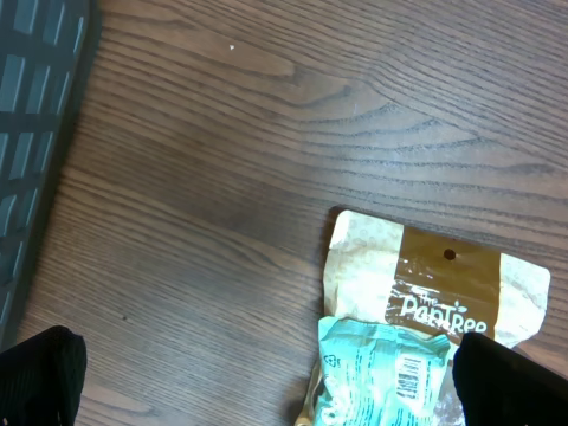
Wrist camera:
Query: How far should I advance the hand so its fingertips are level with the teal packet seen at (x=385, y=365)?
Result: 10.0 cm
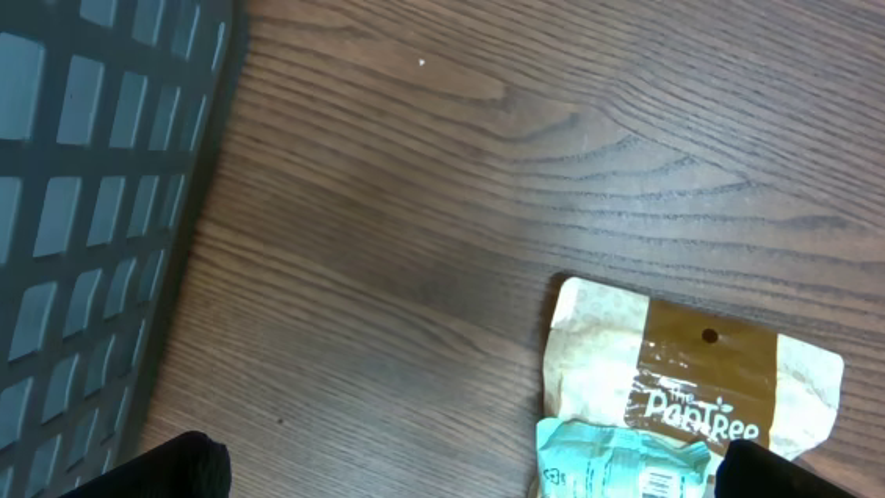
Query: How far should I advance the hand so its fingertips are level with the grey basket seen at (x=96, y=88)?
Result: 9.1 cm
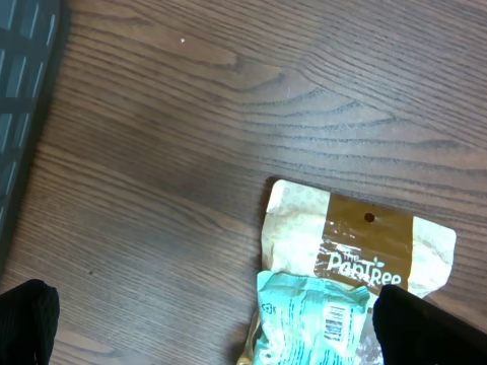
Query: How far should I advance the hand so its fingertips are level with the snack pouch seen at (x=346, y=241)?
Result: 12.9 cm
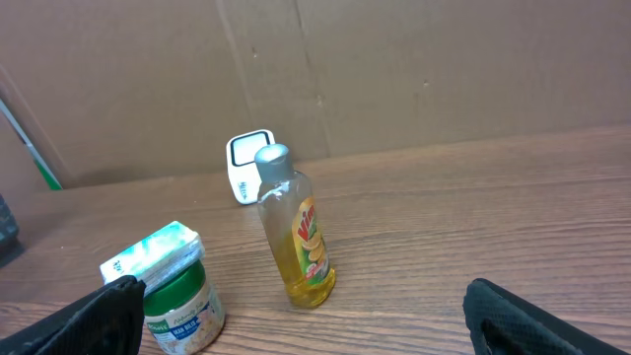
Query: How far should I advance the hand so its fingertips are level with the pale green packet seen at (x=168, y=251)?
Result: 14.7 cm
